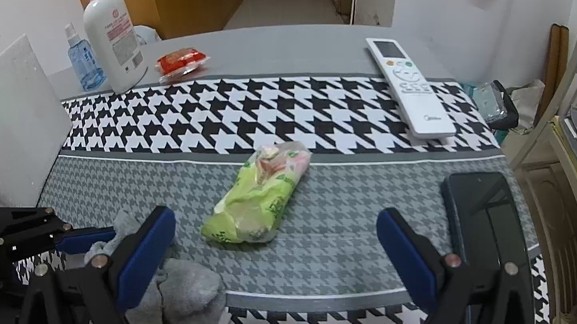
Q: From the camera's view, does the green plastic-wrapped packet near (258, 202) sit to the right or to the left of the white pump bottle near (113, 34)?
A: Right.
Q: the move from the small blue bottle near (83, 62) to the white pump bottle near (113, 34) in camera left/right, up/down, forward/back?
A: 107 millimetres to the right / 10 millimetres up / 51 millimetres back.
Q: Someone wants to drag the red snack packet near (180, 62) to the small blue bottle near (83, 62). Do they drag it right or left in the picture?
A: Left.
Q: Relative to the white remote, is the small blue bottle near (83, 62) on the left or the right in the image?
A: Left.
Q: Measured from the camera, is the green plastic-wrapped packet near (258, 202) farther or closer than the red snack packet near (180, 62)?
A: Closer.
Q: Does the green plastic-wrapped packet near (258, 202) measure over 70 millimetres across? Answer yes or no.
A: No.
